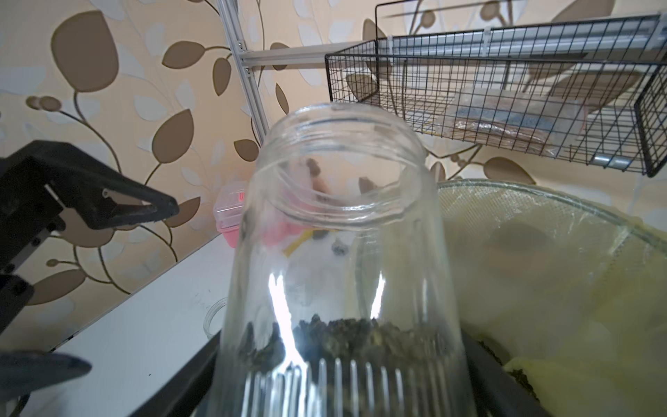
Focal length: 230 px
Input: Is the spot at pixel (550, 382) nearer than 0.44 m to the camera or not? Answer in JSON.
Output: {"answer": true}
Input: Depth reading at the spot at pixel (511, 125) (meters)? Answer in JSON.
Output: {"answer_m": 0.254}
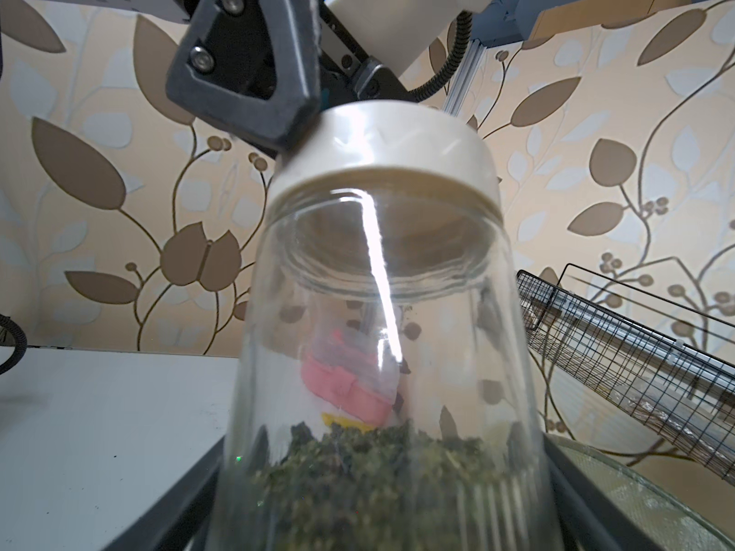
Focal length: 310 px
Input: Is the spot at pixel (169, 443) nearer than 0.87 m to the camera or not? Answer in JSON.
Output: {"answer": true}
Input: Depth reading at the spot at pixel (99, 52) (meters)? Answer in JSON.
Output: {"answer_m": 0.531}
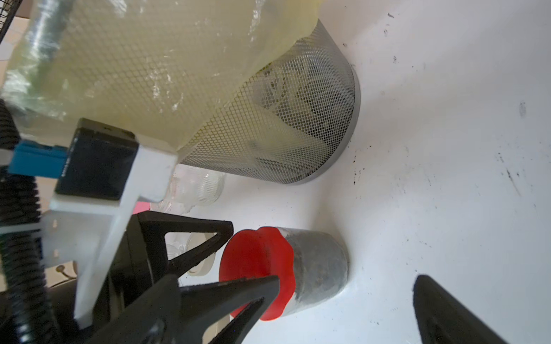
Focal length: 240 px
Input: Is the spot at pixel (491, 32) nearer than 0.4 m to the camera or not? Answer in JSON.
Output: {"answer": true}
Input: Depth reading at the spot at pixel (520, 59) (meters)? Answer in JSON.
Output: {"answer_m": 0.190}
